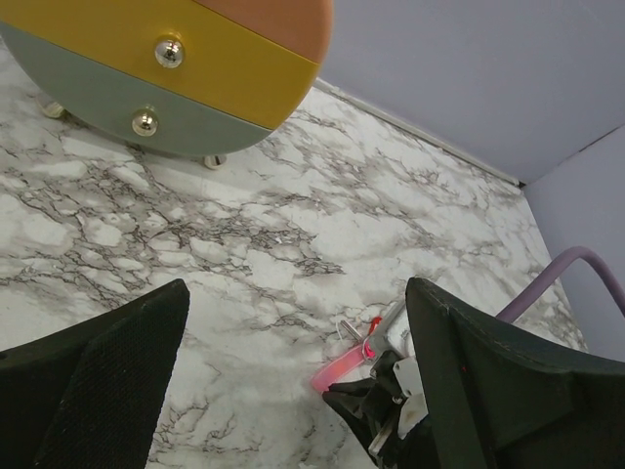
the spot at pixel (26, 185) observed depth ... 31.5 cm
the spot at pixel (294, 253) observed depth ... 43.5 cm
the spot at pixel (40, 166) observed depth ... 32.7 cm
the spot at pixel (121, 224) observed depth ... 34.3 cm
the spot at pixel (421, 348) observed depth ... 13.1 cm
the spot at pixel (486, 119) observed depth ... 75.7 cm
